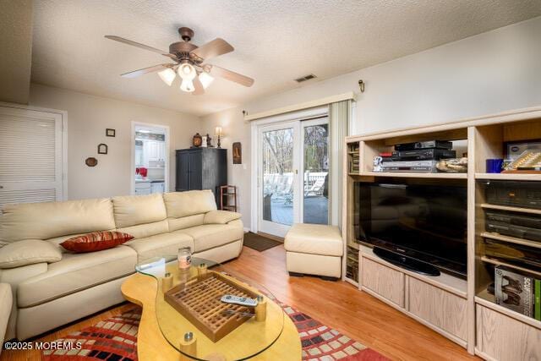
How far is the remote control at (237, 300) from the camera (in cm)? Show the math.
Opposite edges: (220, 297), (258, 303)
Physical size parallel to the image plane ≈ 21.2 cm
Size in the image = √((258 − 220)² + (303 − 297)²) = 38 px
Focal length ≈ 230 px
Distance = focal length × physical size / size in the image = 230 × 21.2 / 38 = 128.3 cm
